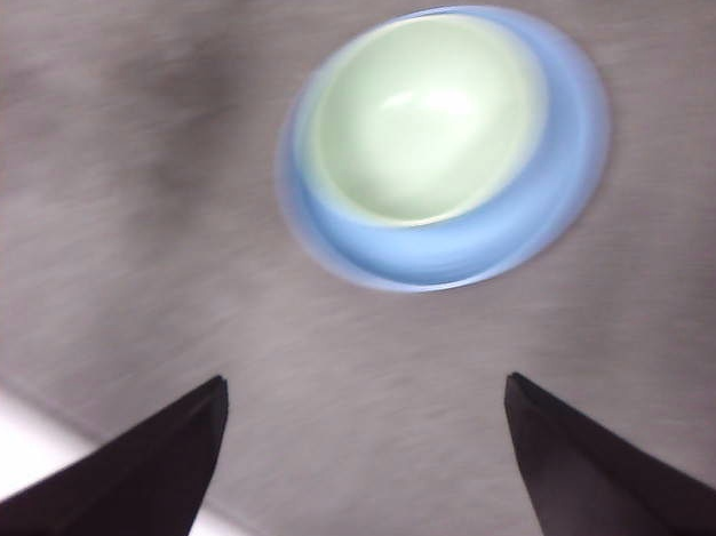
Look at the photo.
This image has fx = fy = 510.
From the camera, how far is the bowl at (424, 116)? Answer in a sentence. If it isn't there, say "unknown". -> Its depth is about 0.37 metres.
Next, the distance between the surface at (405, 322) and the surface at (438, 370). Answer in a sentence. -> They're about 0.04 metres apart.
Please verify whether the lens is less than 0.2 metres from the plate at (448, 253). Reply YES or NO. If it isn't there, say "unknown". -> NO
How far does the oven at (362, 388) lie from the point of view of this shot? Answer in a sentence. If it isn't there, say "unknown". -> unknown
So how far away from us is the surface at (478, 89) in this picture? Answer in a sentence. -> The surface at (478, 89) sits about 0.35 metres away.
